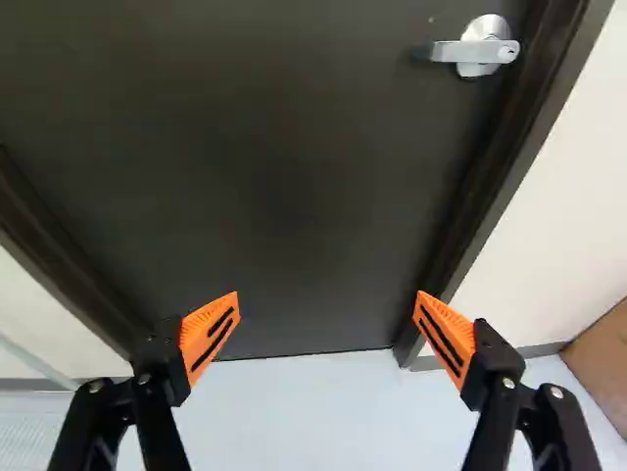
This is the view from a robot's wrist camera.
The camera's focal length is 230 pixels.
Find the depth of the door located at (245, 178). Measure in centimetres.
47.0 centimetres.
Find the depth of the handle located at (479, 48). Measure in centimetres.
31.4 centimetres.
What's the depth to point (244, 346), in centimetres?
92.4 centimetres.
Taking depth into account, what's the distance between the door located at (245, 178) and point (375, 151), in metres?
0.266 metres.
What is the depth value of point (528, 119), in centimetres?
37.3 centimetres.
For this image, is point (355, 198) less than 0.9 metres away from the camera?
Yes.
